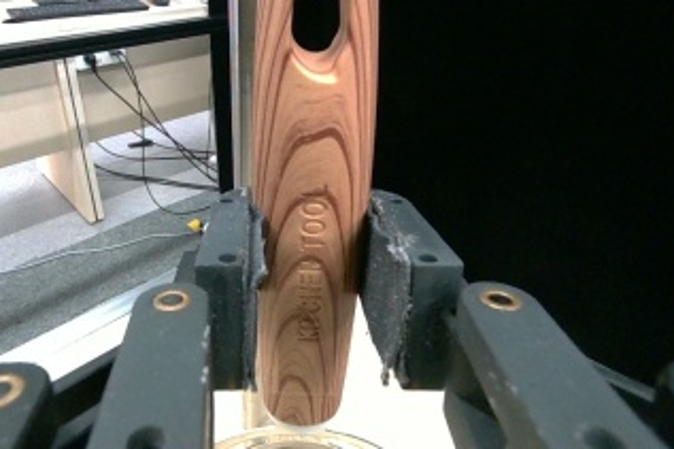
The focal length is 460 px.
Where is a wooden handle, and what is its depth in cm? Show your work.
Position in the image: (315, 86)
Endpoints: (253, 178), (367, 183)
Apparent size = √((367 − 253)² + (183 − 178)²) = 114 px
Real size ≈ 2.4 cm
Distance from the camera = focal length × real size / apparent size = 460 × 2.4 / 114 = 9.7 cm
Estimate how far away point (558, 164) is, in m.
0.889
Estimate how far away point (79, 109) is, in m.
1.585
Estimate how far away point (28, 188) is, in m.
2.053
